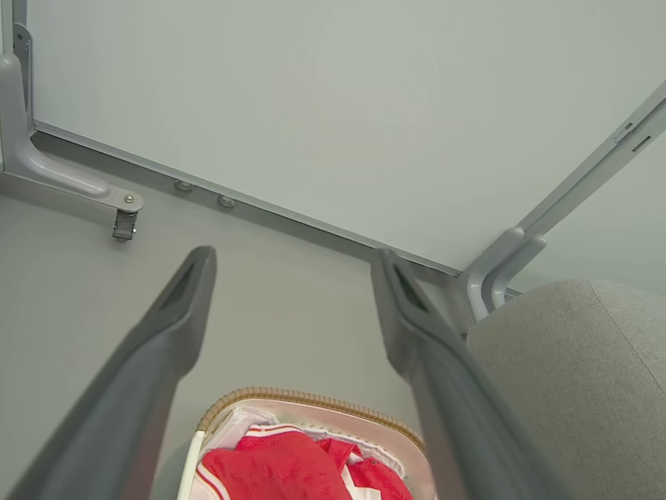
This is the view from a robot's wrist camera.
Could you check which is nearer to the camera, the surface at (584, 363) or the surface at (620, 243)? the surface at (584, 363)
does the surface at (576, 351) sit closer to the lens than the surface at (135, 244) does
Yes or no? yes
From this vantage point, how far off is the surface at (524, 12)? 0.553 m
Depth of the surface at (268, 252) from the viewer? 0.780 m
Tell me how far into the scene the surface at (561, 216) sits, measured from the camera. 0.839 m
How far do you reckon the surface at (620, 243) is from the surface at (524, 12)? 0.593 m
